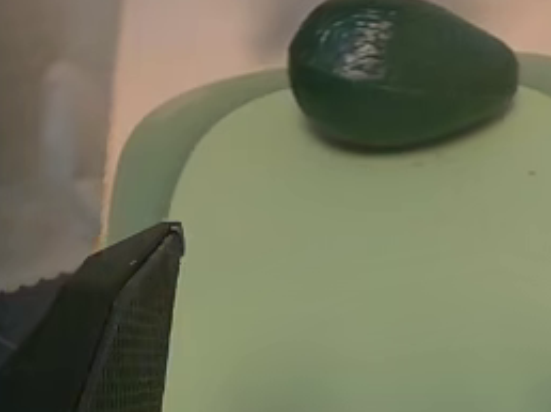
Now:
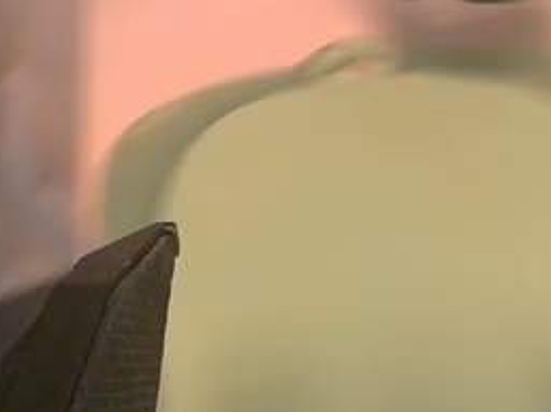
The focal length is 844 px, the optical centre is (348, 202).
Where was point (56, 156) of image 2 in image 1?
[95, 146]
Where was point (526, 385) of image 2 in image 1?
[502, 377]
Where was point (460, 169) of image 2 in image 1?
[461, 171]
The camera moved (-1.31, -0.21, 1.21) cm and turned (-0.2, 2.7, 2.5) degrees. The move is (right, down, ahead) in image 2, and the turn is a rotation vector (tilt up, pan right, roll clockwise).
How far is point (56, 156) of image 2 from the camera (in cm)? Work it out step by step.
Same point in image 1: (95, 146)
Lens distortion: small
Corrected for the turn = (95, 146) rotated by (0.2, -2.7, -2.5) degrees = (49, 154)
Parallax in x = 49 - 56 = -7 px, too small to triangulate
Depth by eye ≈ 107.2 cm
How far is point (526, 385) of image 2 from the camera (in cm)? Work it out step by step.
Same point in image 1: (502, 377)
Lens distortion: small
Corrected for the turn = (502, 377) rotated by (0.2, -2.7, -2.5) degrees = (468, 367)
Parallax in x = 468 - 526 = -58 px
Pixels from centre = 468 - 348 = 120 px
Depth = (focal length × move right - pixels from centre × move ahead) / parallax = (844 × (-1.31) - 120 × 1.21) / (-58) = (-1105.64 - 145.2) / (-58) = -1250.84 / (-58) = 21.6 cm
